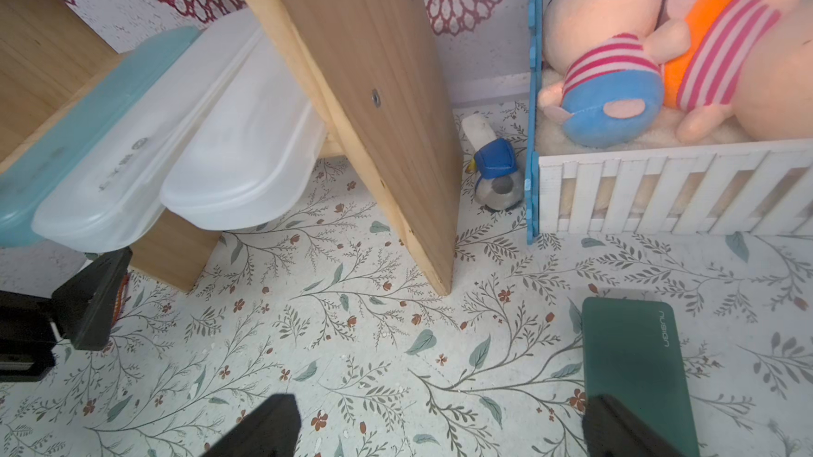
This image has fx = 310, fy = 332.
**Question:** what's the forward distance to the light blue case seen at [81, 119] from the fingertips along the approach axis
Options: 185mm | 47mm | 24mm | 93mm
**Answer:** 185mm

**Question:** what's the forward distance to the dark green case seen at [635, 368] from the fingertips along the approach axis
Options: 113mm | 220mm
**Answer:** 113mm

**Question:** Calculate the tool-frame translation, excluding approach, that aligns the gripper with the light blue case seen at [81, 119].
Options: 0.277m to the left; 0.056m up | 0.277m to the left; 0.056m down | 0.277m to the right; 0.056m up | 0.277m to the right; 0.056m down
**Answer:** 0.277m to the left; 0.056m up

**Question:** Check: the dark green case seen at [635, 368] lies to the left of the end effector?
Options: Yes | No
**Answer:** No

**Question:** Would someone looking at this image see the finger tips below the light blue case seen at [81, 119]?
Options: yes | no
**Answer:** yes

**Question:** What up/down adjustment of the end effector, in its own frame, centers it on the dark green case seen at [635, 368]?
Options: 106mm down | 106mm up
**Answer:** 106mm down

